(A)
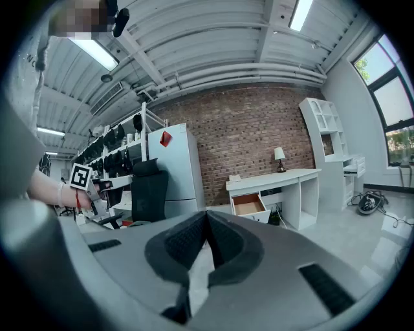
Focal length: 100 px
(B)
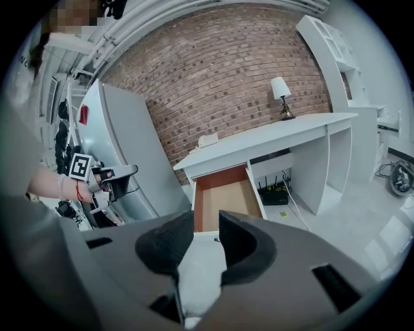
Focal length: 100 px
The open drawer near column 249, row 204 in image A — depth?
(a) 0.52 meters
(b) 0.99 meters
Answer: (b)
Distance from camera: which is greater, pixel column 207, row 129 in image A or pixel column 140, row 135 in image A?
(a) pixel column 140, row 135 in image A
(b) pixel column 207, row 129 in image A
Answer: (b)
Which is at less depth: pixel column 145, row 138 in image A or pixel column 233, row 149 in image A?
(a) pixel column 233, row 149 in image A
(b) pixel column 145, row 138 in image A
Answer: (b)
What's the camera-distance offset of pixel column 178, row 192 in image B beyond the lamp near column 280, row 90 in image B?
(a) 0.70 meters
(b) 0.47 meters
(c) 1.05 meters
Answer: (b)
